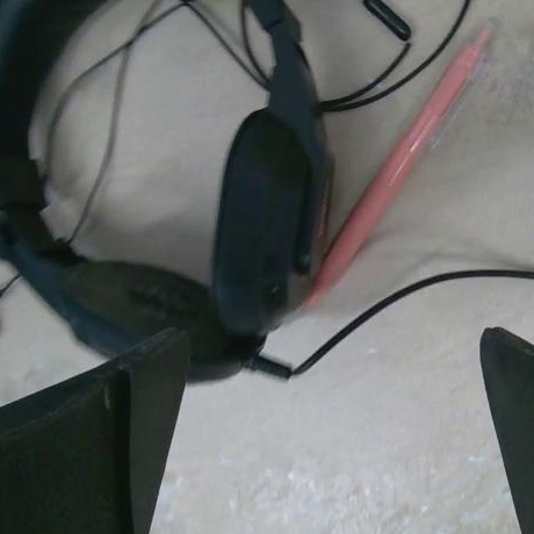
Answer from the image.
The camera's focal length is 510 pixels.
1. How much reach is still needed along the approach axis to get level with the thin red stick at column 395, row 174? A rough figure will do.
Moving straight along its axis, the tool tip reaches the level of the thin red stick at column 395, row 174 after 4in.
2. sideways move needed to align with the thin red stick at column 395, row 174? A rough figure will do.
The arm's lateral step to align the jaws with the thin red stick at column 395, row 174 is 1in to the right.
